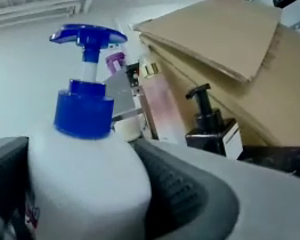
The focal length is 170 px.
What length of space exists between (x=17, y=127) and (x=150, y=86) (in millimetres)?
2457

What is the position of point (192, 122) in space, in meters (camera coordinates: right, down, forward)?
(0.093, 0.008, 0.414)

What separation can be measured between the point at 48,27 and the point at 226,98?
2801mm

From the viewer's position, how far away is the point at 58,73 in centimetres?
225.0

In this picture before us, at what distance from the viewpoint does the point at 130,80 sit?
91.8 centimetres

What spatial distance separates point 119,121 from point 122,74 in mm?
418

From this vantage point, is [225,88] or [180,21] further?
[180,21]

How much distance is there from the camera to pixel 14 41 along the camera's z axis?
187.4cm

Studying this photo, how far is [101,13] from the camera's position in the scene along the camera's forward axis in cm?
247.4

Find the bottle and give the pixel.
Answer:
(80,214)

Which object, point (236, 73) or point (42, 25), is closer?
point (236, 73)

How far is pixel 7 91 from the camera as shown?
1921 millimetres

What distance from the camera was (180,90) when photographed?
0.394m

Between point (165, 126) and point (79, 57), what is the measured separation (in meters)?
2.423

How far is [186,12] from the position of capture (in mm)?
436

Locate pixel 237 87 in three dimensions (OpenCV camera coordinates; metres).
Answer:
(0.165, -0.050, 0.330)

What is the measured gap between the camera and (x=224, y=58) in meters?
0.294

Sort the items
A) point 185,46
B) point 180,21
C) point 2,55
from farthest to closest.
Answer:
point 2,55 → point 180,21 → point 185,46
